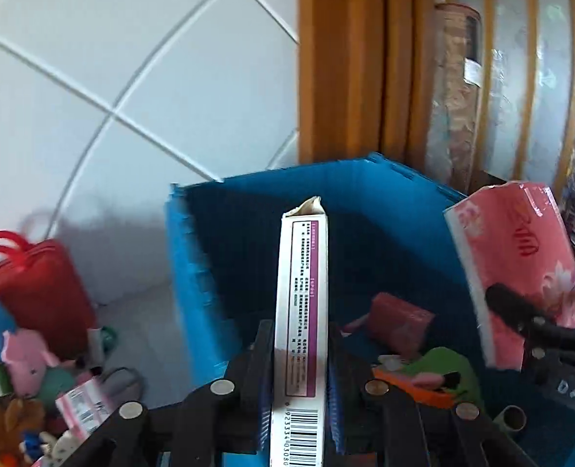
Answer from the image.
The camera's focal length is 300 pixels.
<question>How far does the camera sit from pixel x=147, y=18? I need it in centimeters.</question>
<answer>Roughly 44.4 centimetres from the viewpoint.</answer>
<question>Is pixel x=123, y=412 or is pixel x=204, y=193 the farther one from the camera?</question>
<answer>Pixel x=204, y=193 is further away.</answer>
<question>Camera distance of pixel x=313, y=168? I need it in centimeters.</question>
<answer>54.0 centimetres.</answer>
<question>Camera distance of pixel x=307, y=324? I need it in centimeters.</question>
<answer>I'd estimate 10.1 centimetres.</answer>
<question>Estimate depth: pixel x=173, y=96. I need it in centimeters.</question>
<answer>Roughly 55.8 centimetres.</answer>
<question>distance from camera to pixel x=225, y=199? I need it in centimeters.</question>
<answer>Depth: 49.5 centimetres.</answer>
